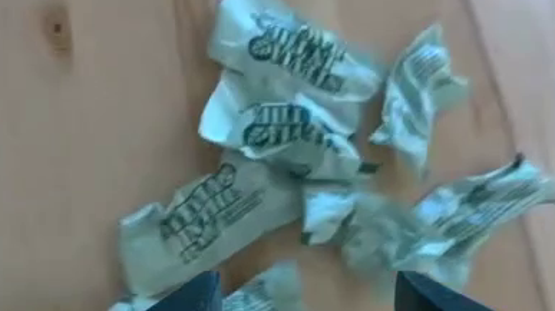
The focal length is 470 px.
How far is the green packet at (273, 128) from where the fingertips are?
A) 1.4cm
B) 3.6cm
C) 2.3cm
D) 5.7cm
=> D
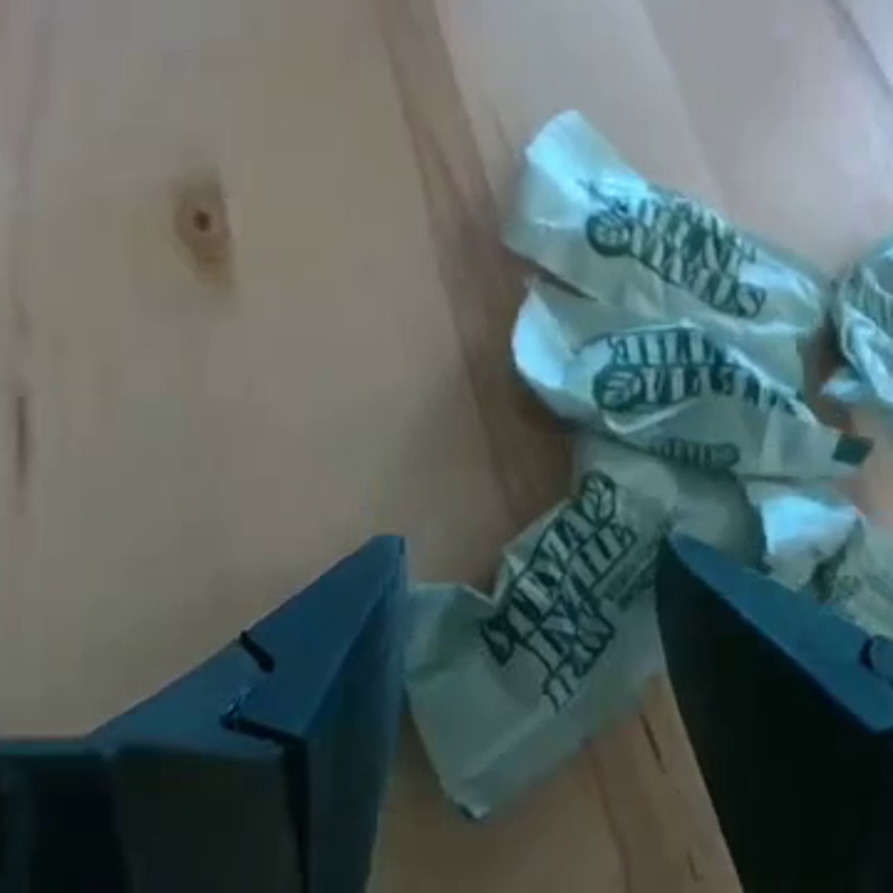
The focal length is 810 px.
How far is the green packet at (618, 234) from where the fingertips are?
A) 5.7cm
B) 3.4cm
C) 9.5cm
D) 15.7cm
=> A
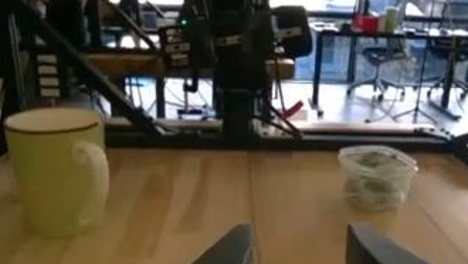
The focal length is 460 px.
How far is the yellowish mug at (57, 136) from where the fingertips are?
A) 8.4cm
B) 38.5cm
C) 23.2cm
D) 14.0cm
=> B
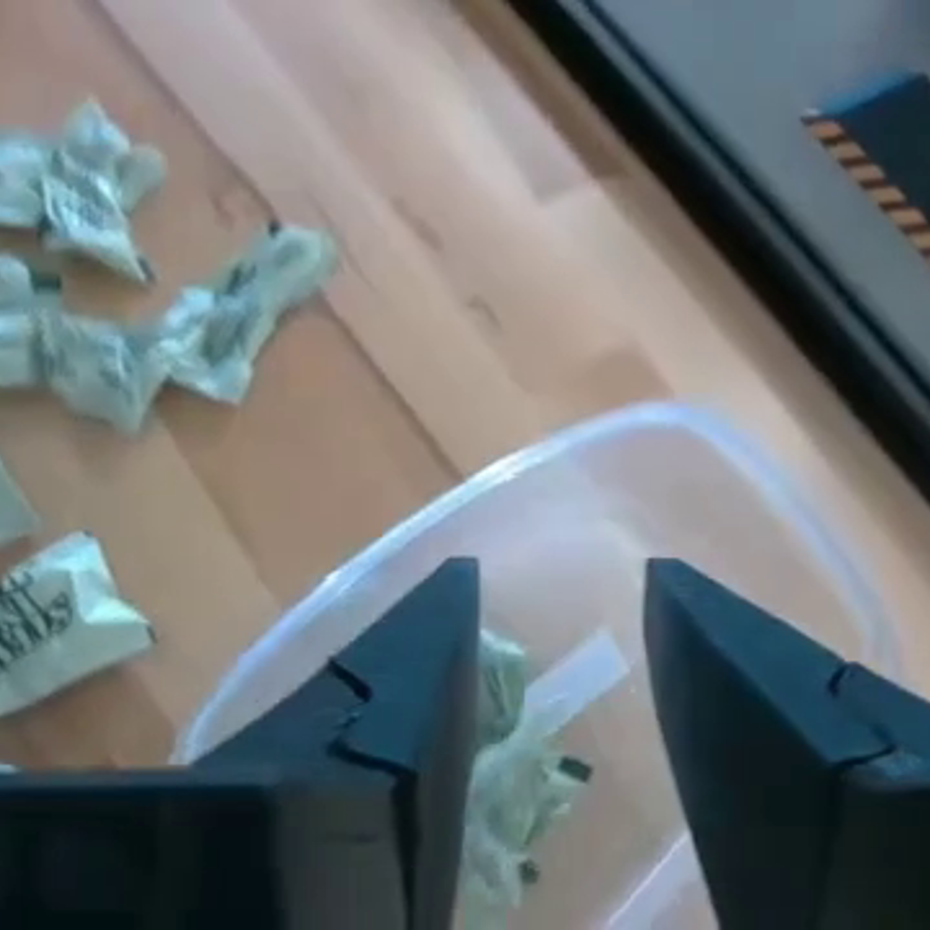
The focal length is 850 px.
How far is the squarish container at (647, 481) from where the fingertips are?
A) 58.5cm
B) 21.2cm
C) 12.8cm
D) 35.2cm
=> C
